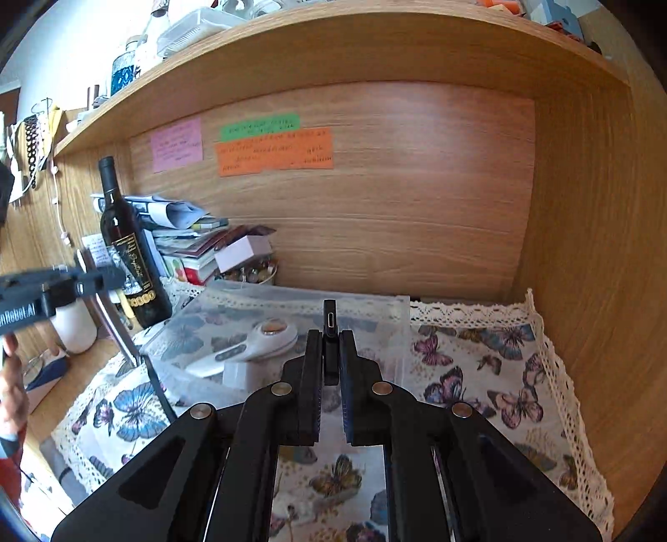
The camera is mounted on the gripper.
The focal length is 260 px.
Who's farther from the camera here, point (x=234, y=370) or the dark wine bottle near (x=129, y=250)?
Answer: The dark wine bottle near (x=129, y=250)
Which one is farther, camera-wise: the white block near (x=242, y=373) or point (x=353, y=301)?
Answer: Point (x=353, y=301)
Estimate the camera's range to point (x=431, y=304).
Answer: About 343 millimetres
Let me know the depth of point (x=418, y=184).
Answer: About 342 millimetres
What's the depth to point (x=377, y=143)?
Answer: About 327 millimetres
